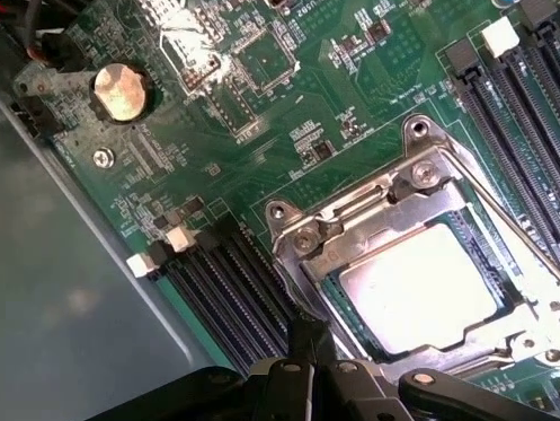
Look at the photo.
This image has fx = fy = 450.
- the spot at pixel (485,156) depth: 139 mm.
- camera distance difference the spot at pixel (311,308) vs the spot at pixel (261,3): 31 mm.
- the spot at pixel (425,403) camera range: 96 mm.
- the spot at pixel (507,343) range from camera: 156 mm.
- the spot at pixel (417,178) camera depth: 141 mm.
